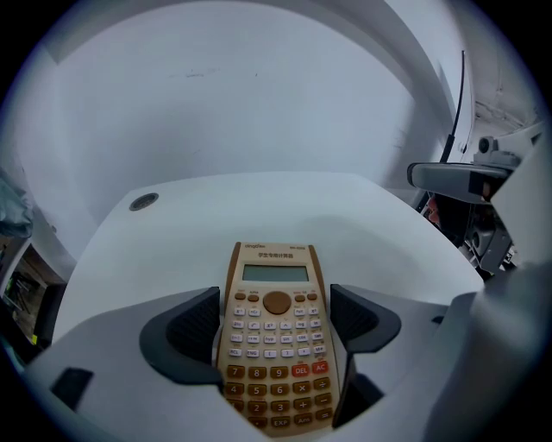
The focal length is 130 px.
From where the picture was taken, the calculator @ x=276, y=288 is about 9.6cm away.
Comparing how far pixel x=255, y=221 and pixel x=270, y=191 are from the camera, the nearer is pixel x=255, y=221.
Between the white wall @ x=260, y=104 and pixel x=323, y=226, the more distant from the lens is the white wall @ x=260, y=104.
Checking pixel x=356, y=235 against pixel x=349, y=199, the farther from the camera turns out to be pixel x=349, y=199.
